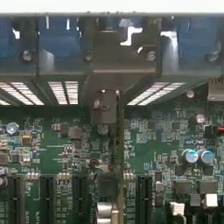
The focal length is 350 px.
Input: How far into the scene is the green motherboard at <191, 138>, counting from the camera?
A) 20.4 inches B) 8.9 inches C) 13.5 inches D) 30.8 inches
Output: B
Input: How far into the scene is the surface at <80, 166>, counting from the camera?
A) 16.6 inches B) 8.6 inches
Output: B
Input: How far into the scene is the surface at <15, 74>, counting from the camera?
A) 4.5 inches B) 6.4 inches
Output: A
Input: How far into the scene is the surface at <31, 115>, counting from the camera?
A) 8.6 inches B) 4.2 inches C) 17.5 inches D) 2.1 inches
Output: A
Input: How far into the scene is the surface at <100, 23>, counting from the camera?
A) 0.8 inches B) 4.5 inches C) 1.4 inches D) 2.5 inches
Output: B
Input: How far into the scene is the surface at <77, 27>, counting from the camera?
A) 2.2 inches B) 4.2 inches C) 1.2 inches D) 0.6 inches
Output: B
